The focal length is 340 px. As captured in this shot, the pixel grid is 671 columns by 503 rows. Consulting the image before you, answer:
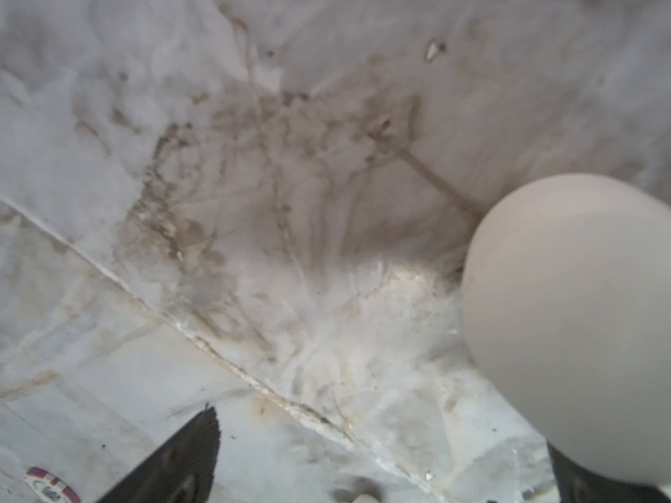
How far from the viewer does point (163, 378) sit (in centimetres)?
15.0

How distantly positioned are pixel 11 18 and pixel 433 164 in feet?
0.367

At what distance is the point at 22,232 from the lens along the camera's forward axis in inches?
5.42

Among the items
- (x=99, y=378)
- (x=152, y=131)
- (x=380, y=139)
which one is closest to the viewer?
(x=380, y=139)

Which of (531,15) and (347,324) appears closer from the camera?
(531,15)

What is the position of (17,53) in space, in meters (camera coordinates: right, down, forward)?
(-0.083, -0.050, 0.100)

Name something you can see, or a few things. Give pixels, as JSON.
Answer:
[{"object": "white charging case", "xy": [613, 335]}]

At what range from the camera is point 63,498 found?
0.262m

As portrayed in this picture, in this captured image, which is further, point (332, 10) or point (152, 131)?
point (152, 131)

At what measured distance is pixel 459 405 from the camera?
0.100 metres

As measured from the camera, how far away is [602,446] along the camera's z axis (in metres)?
0.057

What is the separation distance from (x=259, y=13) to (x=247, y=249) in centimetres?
5.6

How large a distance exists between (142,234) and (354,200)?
0.072 m

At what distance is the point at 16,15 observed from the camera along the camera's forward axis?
0.310 feet

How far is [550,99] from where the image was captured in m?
0.057

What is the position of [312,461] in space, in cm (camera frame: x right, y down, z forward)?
(-0.8, 7.9, 14.2)

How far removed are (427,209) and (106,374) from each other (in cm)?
16.0

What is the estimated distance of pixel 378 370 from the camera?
0.347 ft
